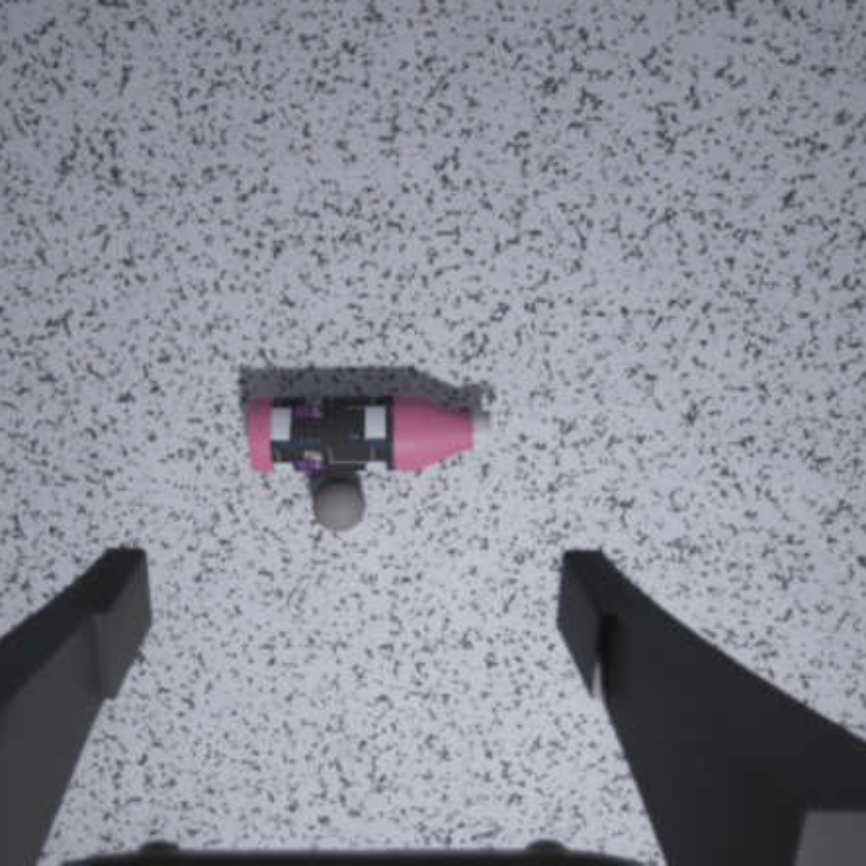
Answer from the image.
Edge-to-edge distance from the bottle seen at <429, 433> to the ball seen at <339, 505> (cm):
0.7
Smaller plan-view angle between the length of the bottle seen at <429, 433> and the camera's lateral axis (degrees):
0
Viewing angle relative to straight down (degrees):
10
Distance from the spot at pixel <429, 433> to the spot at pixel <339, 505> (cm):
8.2
